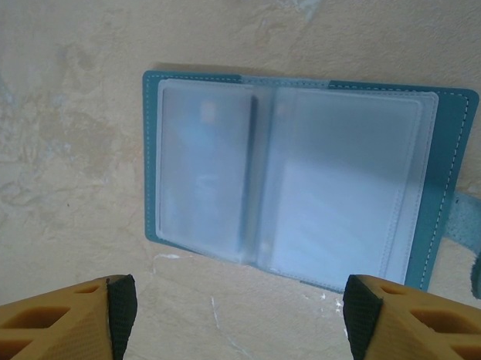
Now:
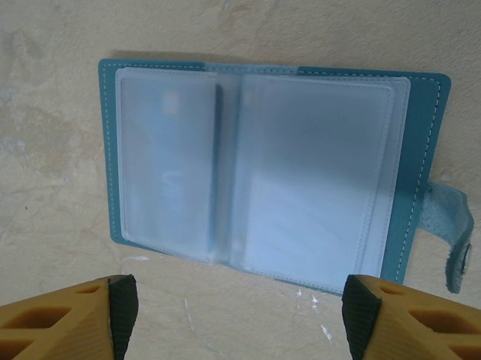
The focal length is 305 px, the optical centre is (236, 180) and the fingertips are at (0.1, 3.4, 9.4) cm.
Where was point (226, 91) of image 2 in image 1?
[261, 102]
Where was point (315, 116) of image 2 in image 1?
[345, 127]
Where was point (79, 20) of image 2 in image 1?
[126, 35]
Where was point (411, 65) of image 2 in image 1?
[440, 80]
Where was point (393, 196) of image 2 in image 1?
[419, 205]
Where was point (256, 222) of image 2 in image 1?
[285, 225]
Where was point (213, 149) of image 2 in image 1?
[246, 155]
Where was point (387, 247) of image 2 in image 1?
[412, 255]
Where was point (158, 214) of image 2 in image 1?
[192, 215]
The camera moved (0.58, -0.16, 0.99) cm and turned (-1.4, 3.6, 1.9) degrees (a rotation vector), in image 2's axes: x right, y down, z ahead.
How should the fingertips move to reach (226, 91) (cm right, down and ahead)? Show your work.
Match in image 1: (261, 102)
Lens distortion: small
Without the rotation = (261, 102) rotated by (1.4, -3.6, -1.9) degrees = (239, 94)
Disparity in x = 239 - 226 = 13 px
Pixels from centre = 239 - 236 = 3 px
Depth = (focal length * move right - pixels from centre * move ahead) / disparity = (305 * 0.58 - 3 * 0.99) / 13 = (176.9 - 2.97) / 13 = 173.93 / 13 = 13.4 cm
Right of the camera = (x - centre x) * depth / focal length = (226 - 236) * 13.4 / 305 = -0.4 cm
Down from the camera = (y - centre y) * depth / focal length = (91 - 180) * 13.4 / 305 = -3.9 cm
Offset = (right, down, depth) - fingertips = (-0.4, -3.9, 13.4) - (0.1, 3.4, 9.4) = (-0.5, -7.3, 4.0) cm
If I closed now, would that point be between the fingertips? no
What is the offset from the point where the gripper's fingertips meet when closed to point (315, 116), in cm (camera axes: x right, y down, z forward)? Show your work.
Match in image 1: (345, 127)
Lens distortion: small
Without the rotation = (345, 127) rotated by (1.4, -3.6, -1.9) degrees = (322, 117)
Disparity in x = 322 - 315 = 7 px, too small to triangulate
Estimated depth ~ 12.9 cm
Right of the camera = (x - centre x) * depth / focal length = (315 - 236) * 12.9 / 305 = 3.3 cm
Down from the camera = (y - centre y) * depth / focal length = (116 - 180) * 12.9 / 305 = -2.7 cm
Offset = (right, down, depth) - fingertips = (3.3, -2.7, 12.9) - (0.1, 3.4, 9.4) = (3.2, -6.1, 3.5) cm
If I closed now, would that point be between the fingertips? no
